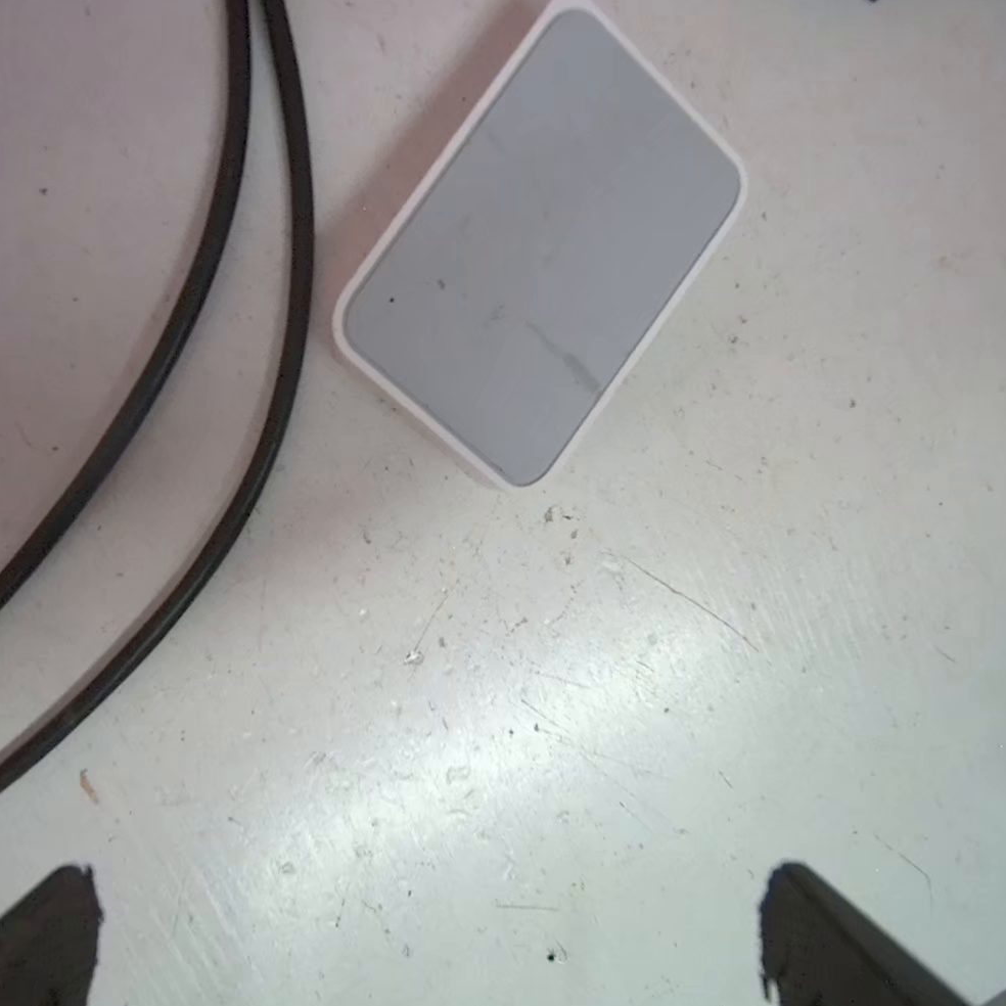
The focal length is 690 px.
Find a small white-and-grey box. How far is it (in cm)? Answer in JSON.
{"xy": [542, 235], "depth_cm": 17.6}
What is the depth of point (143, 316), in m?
0.182
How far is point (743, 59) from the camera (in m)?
0.202
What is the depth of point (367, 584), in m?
0.197
